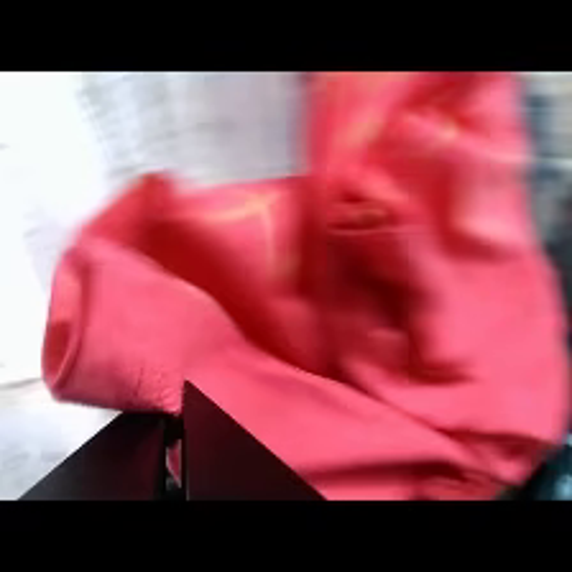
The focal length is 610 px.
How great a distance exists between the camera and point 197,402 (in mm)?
145

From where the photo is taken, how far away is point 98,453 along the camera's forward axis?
0.377ft

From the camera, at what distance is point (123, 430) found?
12.6 centimetres

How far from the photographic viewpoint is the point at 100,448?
0.385 ft

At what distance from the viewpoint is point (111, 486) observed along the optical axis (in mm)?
102

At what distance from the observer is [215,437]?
0.124 meters

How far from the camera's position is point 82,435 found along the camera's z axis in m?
0.203

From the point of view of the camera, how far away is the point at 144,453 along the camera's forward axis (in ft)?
0.387

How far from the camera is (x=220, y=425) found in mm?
131
